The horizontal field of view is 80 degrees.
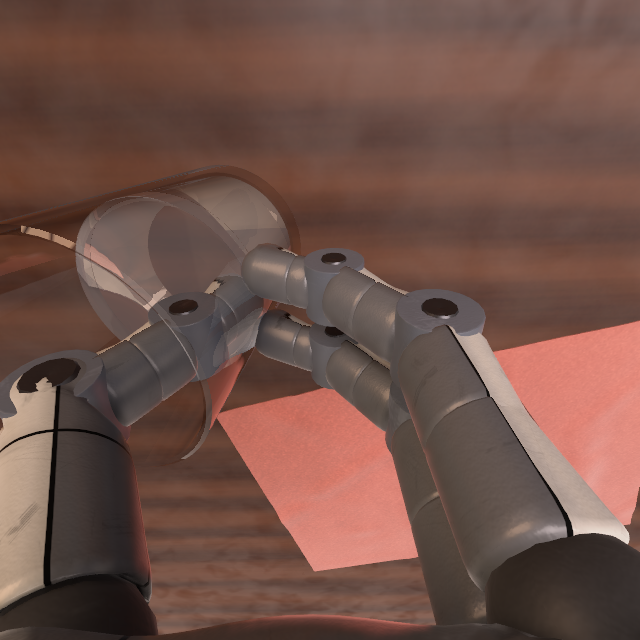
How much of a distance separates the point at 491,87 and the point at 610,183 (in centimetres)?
7.7

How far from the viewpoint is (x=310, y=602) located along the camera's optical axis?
16.84 inches

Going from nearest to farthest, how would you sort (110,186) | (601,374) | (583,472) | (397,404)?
(397,404) → (110,186) → (601,374) → (583,472)

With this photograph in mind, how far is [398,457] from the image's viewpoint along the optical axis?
8.2 centimetres

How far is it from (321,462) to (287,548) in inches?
5.21

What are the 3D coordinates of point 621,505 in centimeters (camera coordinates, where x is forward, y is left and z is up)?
(33.0, -26.0, -16.0)

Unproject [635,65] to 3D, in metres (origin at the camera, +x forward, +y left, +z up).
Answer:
(0.157, -0.129, 0.104)

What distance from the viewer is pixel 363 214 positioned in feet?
0.618

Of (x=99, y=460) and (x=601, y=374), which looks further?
(x=601, y=374)

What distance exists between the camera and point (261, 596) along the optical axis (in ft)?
1.369

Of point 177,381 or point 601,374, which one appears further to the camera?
point 601,374

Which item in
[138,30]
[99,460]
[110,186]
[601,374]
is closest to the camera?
[99,460]

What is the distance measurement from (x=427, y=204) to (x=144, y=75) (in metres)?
0.135

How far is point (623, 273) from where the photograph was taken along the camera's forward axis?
0.209 m

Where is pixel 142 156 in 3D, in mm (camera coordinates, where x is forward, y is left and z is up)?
(172, 80, 74)

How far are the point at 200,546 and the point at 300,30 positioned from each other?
15.74 inches

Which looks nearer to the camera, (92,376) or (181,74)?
(92,376)

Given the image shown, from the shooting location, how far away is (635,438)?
0.283 meters

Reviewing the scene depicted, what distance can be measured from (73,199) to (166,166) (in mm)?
50

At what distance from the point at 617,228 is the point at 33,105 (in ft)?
0.910

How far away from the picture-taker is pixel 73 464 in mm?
61

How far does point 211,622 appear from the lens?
0.453 metres

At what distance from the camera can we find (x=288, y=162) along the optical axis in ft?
0.573
